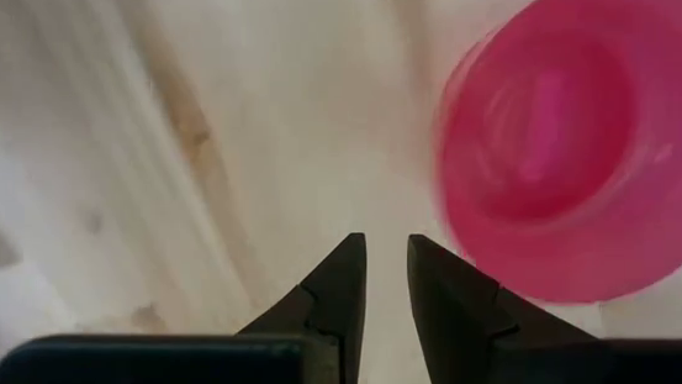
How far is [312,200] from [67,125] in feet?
0.347

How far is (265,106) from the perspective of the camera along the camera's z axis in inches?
6.60

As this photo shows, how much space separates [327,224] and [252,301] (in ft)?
0.181

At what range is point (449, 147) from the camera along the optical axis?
0.582 ft

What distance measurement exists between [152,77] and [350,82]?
0.080 metres

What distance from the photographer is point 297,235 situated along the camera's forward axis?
0.615 ft

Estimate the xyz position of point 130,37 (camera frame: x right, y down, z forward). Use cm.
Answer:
(-8.2, -6.0, 15.6)

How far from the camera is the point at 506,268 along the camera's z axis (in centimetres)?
20.0

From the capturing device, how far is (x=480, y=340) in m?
0.060

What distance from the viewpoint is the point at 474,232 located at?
7.56 inches

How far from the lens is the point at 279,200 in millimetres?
181

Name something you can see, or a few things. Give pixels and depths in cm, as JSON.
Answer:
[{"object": "red bowl", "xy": [582, 136], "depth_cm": 17.9}]

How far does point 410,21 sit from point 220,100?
3.31 inches

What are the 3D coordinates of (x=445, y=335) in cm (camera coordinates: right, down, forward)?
(2.0, 2.7, 7.5)

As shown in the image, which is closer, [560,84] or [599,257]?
[560,84]

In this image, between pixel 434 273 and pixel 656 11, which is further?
pixel 656 11

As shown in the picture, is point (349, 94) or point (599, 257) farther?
point (599, 257)

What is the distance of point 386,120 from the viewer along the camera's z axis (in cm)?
17.2
